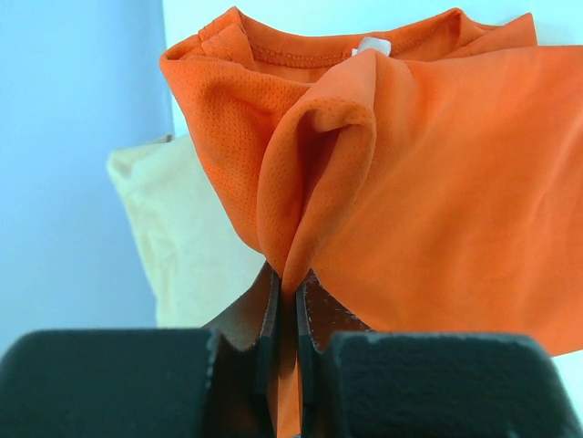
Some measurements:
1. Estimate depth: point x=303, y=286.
About 10.8 cm.
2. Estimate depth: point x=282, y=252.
About 11.5 cm.
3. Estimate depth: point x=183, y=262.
About 36.4 cm.
